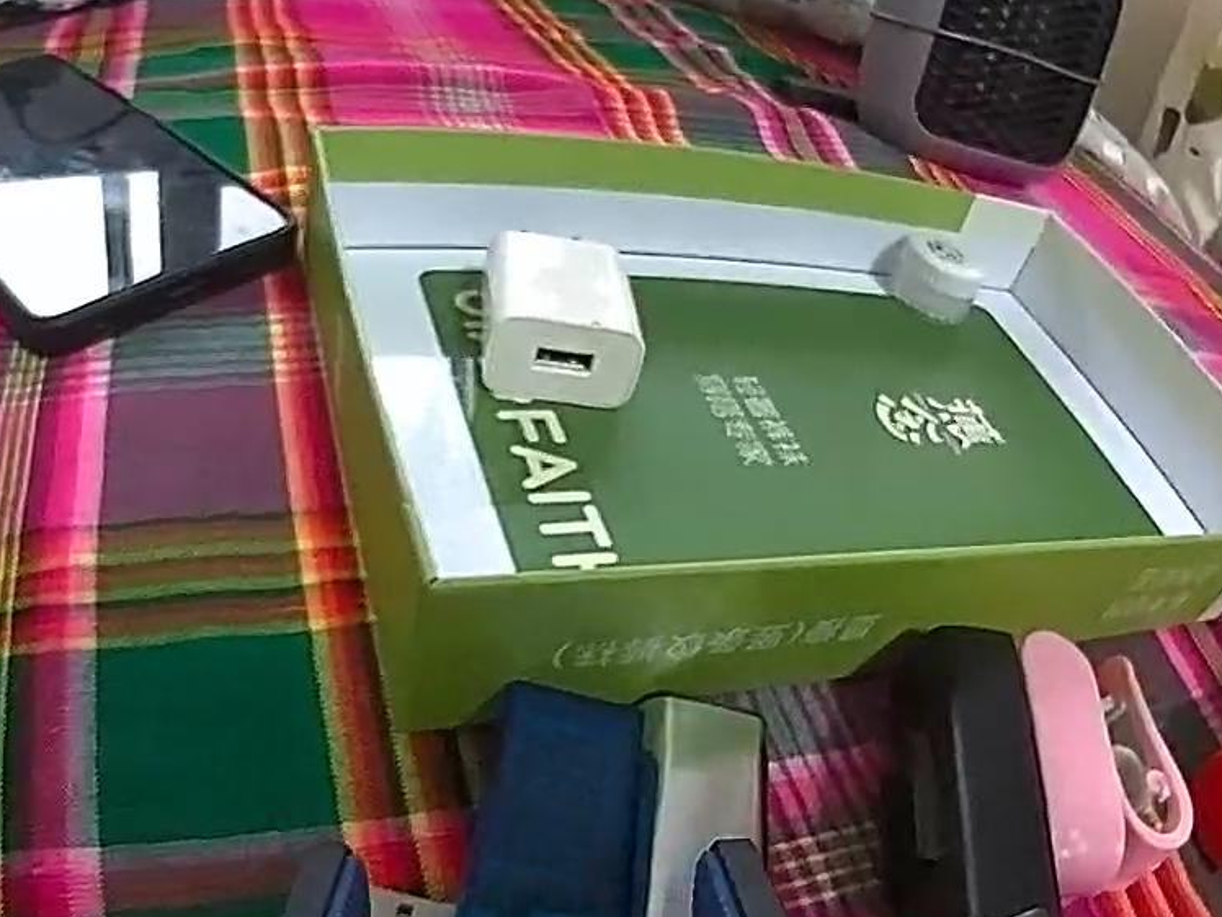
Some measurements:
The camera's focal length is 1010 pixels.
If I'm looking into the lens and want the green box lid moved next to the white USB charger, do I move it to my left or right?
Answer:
Right
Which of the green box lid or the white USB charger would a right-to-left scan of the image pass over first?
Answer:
The green box lid
